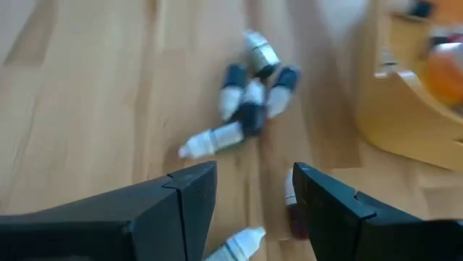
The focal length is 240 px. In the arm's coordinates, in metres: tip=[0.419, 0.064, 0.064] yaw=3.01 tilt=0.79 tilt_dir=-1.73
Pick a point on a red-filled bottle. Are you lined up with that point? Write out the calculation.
Red-filled bottle: pixel (298, 234)
Going straight down, the gripper lands at: (247, 198)
Gap right in the image ≈ 0.034 m
Gap up in the image ≈ -0.025 m
Image right, in the arm's axes = (cos(yaw), sin(yaw)) = (cos(3.01), sin(3.01)) = (-0.991, 0.131)
Image up, in the arm's axes = (-sin(yaw), cos(yaw)) = (-0.131, -0.991)
Move = gap right × image right + gap up × image up = 0.034 × (-0.991, 0.131) + (-0.025) × (-0.131, -0.991) = (-0.030, 0.029) m
Target = tip + move = (0.419, 0.064) + (-0.030, 0.029) = (0.389, 0.093) m
Distance to move = √((-0.030)² + 0.029²) = 0.042 m
Lined up (within 0.02 m)? 0.042 ≥ 0.02, so no
